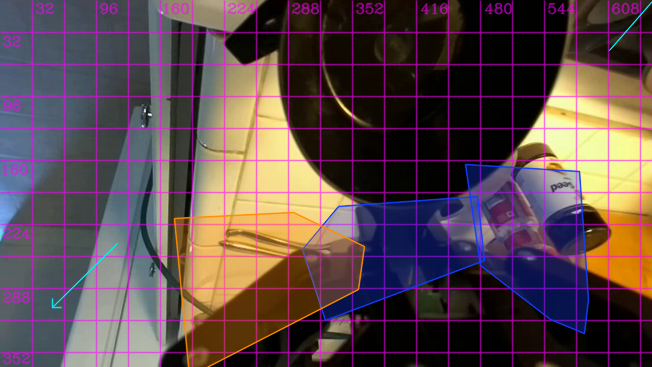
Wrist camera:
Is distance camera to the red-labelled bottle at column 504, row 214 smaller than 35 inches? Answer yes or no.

yes

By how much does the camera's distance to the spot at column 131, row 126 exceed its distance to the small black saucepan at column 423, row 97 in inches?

41.4 inches

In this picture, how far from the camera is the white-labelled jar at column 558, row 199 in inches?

13.5 inches

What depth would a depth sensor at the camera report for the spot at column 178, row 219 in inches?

18.8 inches

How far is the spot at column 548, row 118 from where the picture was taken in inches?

14.3 inches

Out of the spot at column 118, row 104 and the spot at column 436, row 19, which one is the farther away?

the spot at column 118, row 104

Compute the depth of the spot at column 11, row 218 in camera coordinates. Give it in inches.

66.7 inches

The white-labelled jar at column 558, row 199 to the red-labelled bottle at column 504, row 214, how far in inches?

2.4 inches

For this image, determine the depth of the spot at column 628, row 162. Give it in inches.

17.2 inches

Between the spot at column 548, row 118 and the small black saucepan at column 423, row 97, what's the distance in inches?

10.4 inches

